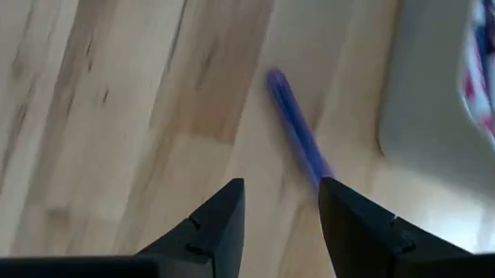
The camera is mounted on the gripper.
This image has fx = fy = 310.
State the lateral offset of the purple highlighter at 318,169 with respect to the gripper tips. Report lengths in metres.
Right by 0.024 m
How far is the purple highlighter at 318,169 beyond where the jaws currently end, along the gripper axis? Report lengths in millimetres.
55 mm
